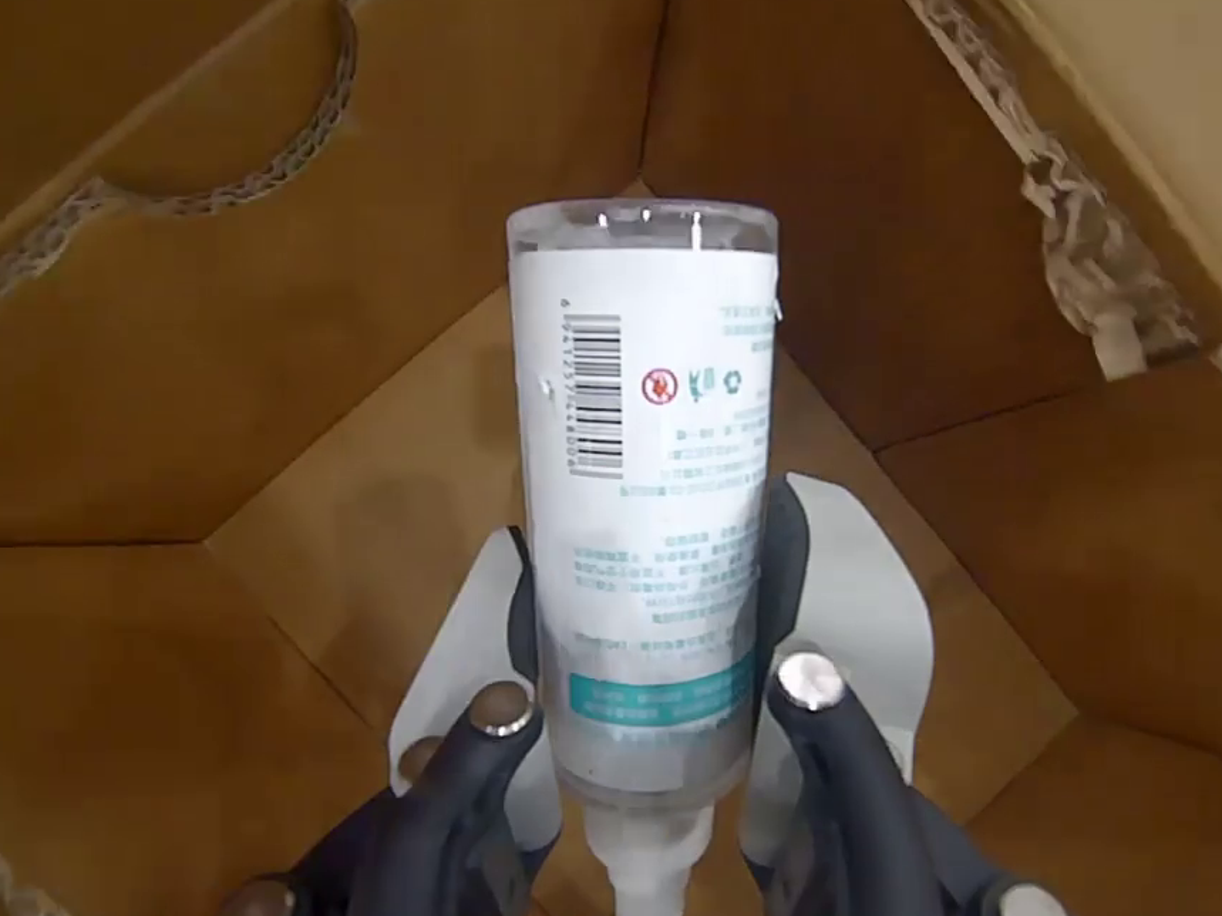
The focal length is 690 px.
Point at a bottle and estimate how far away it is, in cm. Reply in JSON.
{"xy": [643, 306], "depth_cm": 8.7}
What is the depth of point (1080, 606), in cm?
24.4
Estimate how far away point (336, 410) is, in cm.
24.8
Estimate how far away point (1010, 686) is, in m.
0.29
